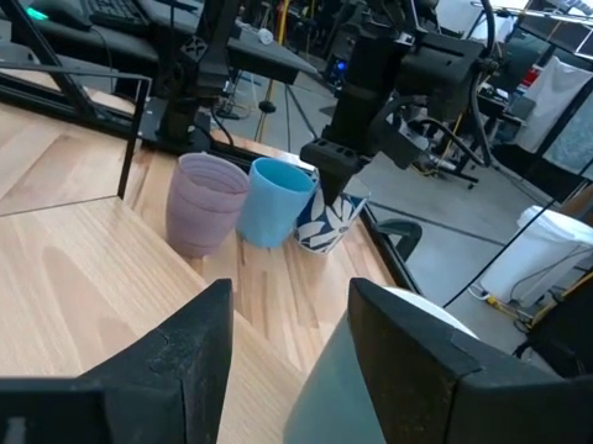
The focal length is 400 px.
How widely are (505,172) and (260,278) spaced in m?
5.806

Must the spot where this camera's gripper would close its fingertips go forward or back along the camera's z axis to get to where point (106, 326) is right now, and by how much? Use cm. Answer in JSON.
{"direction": "forward", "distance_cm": 18.5}

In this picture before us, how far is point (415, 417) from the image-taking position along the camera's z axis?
7.4 cm

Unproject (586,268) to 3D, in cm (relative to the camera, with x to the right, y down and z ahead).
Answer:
(178.2, 28.8, 263.7)

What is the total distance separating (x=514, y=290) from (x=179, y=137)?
2.649 metres

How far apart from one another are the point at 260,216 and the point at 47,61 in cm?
41.0

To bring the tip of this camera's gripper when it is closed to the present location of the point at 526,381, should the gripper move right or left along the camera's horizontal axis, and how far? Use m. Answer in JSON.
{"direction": "right", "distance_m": 0.033}

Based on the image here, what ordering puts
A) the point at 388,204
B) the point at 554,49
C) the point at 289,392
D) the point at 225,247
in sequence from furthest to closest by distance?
the point at 554,49 → the point at 388,204 → the point at 225,247 → the point at 289,392

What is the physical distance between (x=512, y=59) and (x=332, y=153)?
17.088ft

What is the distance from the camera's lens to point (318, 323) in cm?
46.9

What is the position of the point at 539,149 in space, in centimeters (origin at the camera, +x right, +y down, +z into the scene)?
(290.5, -87.0, 509.3)

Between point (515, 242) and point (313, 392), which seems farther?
point (515, 242)

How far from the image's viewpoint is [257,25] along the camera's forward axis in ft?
4.398

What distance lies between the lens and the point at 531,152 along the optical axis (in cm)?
514.5

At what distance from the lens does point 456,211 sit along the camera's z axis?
3915 millimetres

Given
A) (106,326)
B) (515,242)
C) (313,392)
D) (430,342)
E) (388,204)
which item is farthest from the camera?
(388,204)

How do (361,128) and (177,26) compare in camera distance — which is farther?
(177,26)

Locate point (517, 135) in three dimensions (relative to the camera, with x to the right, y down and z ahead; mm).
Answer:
(2707, -1076, 5204)

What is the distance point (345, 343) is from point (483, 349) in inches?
6.33

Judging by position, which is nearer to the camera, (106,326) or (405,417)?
(405,417)

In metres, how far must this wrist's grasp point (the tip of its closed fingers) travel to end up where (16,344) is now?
0.247

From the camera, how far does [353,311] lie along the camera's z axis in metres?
0.104

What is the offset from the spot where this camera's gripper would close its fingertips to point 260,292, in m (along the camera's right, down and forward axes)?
(-0.044, 0.065, 0.360)

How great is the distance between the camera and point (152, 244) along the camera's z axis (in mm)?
387

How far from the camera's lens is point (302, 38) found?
522.3 centimetres

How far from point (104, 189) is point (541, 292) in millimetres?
2973

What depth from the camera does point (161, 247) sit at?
38.9cm
